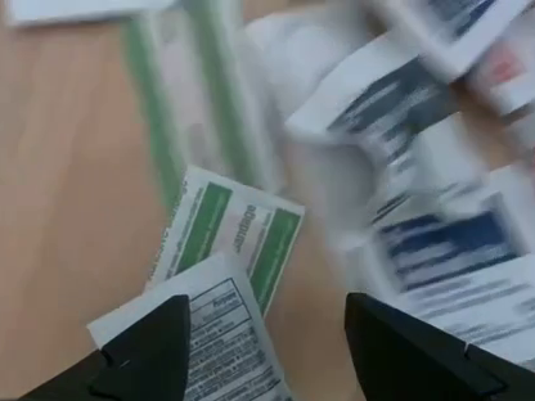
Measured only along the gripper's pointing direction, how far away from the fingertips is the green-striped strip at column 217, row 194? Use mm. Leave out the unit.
13
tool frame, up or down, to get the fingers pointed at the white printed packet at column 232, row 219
up
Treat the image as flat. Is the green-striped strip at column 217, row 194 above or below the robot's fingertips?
above
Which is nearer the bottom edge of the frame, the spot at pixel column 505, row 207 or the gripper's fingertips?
the gripper's fingertips
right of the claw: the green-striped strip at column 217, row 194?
no
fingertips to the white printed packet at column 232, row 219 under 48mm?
yes
